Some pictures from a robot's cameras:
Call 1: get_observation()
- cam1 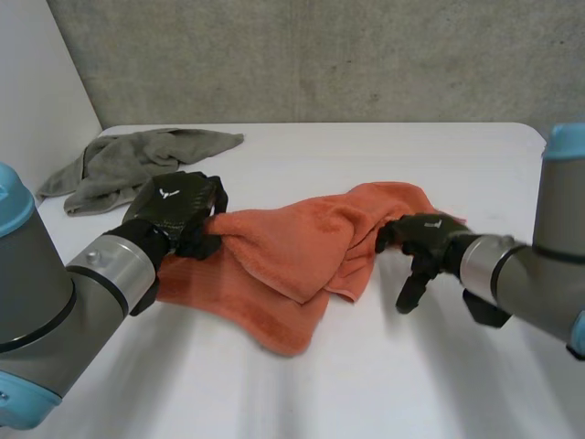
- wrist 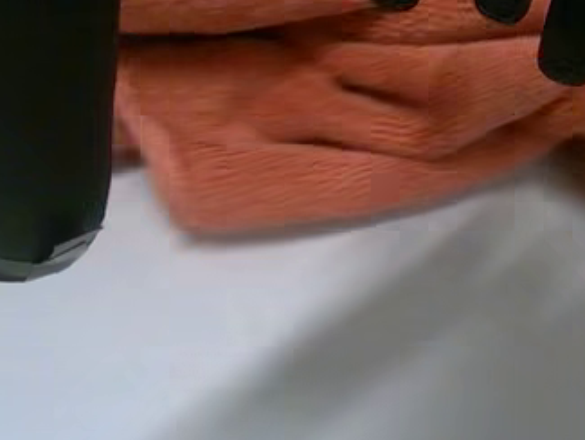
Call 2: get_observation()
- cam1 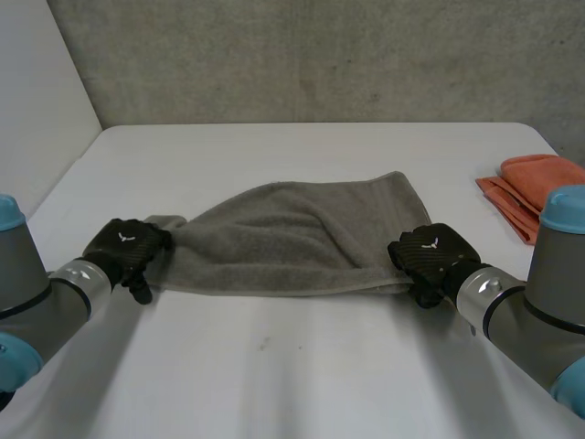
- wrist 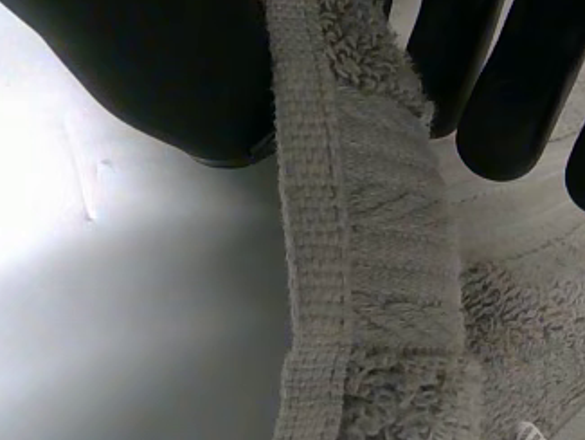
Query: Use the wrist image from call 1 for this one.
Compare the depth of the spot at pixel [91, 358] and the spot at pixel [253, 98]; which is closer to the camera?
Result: the spot at pixel [91, 358]
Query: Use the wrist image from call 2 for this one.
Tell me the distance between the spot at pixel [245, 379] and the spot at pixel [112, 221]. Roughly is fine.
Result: 2 inches
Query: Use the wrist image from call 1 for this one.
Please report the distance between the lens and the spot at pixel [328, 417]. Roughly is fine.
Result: 7 inches
